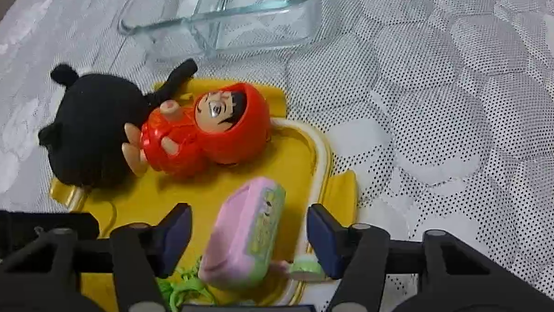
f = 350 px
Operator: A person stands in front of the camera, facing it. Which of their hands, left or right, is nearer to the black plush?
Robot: Right
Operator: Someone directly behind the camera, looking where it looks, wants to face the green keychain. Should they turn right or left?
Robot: Left
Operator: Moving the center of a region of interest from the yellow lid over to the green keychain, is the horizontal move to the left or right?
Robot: Left
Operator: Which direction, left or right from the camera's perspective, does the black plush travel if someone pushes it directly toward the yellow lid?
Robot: Right
